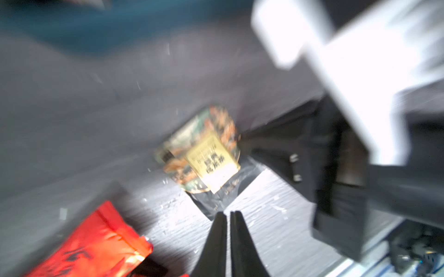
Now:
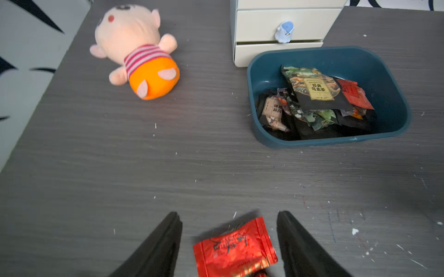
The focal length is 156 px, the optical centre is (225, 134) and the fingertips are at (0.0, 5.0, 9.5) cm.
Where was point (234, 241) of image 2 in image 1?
[62, 267]
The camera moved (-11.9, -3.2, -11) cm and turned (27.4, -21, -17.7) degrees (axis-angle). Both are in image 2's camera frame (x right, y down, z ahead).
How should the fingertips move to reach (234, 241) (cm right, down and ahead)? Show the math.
Same point in image 1: (62, 267)
Lens distortion: small
With the camera's turn undone = (62, 267) rotated by (-27.4, 21, 17.7) degrees = (60, 304)
Disparity in x = 60 - 234 = -174 px
Pixels from centre = 60 - 225 = -165 px
Depth = (focal length × move right - pixels from centre × move ahead) / disparity = (156 × (-11.9) - (-165) × (-11)) / (-174) = (-1856.4 - 1815) / (-174) = -3671.4 / (-174) = 21.1 cm
Right of the camera ≈ 1.3 cm
Down from the camera ≈ 13.7 cm
Offset = (right, down, depth) - fingertips = (1.3, 13.7, 21.1) - (0.0, 5.0, 9.5) = (1.3, 8.7, 11.6) cm
Between the fingers? no
